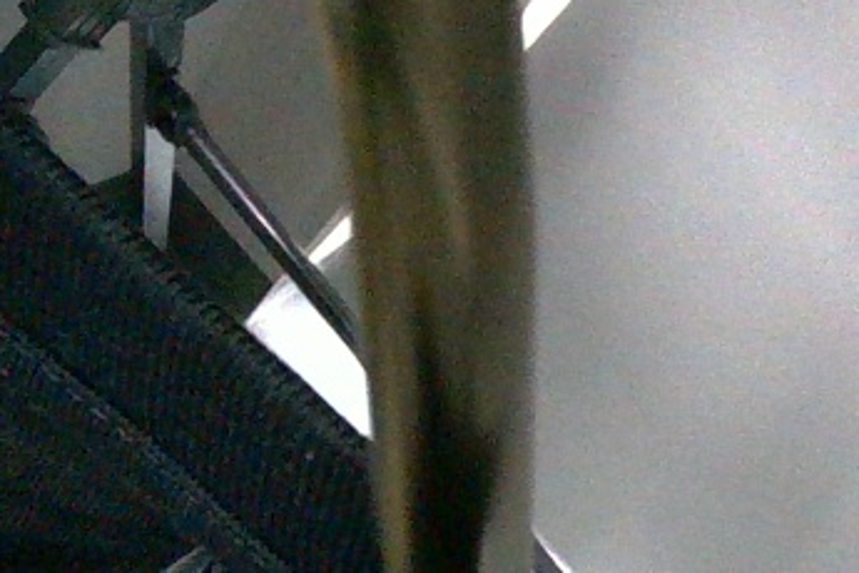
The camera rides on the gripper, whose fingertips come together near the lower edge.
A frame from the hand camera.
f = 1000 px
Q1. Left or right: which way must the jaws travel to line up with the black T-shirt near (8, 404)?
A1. left

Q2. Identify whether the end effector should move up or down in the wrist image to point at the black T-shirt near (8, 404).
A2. up

